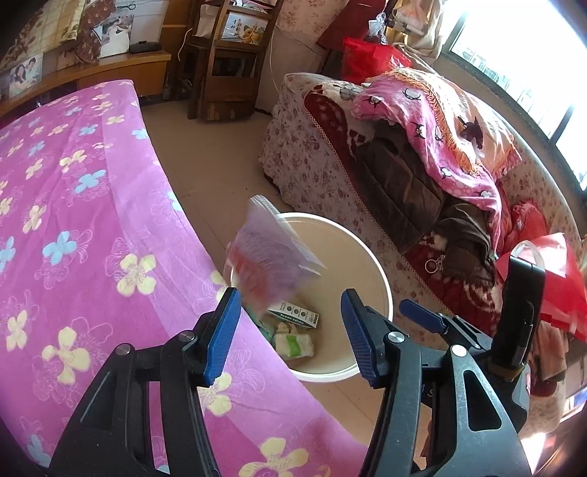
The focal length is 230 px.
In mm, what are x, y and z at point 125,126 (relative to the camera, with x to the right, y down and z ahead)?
(-261, -180, 252)

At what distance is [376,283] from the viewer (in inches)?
14.48

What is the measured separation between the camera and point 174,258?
0.559ft

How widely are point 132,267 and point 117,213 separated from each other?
0.212ft

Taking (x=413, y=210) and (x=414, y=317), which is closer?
(x=414, y=317)

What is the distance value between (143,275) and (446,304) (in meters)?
0.615

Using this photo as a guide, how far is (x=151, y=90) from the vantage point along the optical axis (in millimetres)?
916

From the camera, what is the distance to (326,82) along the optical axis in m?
0.561

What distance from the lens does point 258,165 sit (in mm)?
1035

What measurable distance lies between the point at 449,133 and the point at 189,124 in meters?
1.261

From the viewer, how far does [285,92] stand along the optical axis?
2.225 ft

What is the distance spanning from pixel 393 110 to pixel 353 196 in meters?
0.267

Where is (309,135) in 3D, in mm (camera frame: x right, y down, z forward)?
(60, -336, 671)

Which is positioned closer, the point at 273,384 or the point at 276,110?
the point at 273,384

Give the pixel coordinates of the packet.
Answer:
(273, 257)

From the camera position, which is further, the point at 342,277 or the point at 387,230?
the point at 387,230

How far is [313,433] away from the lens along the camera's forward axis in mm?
121

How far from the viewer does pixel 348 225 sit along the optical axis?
0.670 metres

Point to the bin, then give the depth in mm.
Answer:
(371, 257), 376 mm
